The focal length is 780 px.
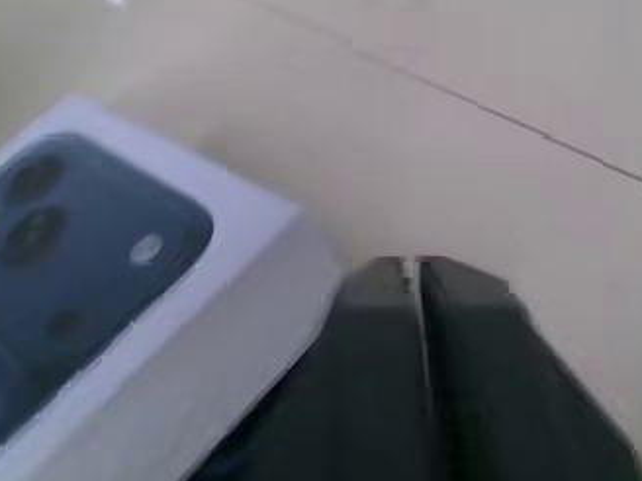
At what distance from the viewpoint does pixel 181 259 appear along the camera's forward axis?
0.138 meters

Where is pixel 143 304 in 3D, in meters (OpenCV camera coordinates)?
(-0.030, 0.011, 0.133)

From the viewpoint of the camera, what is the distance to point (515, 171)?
0.198 meters

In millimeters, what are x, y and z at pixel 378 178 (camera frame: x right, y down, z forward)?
(16, -17, 206)

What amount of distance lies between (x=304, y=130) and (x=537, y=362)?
6.38 inches

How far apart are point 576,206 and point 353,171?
2.33 inches

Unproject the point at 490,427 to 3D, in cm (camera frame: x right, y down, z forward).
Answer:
(1.4, 1.6, 6.5)

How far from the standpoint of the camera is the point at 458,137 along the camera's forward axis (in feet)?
0.686

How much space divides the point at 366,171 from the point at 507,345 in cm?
14.0

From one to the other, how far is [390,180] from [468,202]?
22 mm

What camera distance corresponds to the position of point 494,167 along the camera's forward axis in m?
0.200

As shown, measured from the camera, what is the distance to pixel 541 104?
0.211 metres

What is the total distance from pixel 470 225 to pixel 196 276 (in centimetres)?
8.1

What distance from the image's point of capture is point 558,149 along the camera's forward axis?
199 mm

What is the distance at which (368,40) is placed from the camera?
24.3 centimetres

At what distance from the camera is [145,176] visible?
0.512 ft

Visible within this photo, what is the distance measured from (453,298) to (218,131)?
0.162 metres

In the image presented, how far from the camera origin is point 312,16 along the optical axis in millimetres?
256
